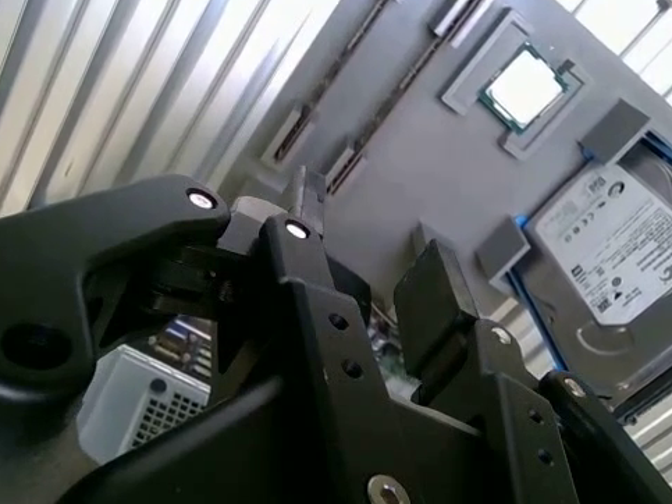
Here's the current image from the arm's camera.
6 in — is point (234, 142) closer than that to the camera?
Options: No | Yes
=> No
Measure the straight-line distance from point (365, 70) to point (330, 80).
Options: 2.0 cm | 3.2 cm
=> 2.0 cm
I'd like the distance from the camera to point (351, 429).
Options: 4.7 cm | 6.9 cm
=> 6.9 cm
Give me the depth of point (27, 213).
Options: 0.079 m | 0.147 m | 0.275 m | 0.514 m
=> 0.079 m
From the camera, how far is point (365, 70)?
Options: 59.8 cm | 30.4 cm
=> 30.4 cm
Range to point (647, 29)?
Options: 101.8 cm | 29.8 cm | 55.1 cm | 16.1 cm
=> 29.8 cm
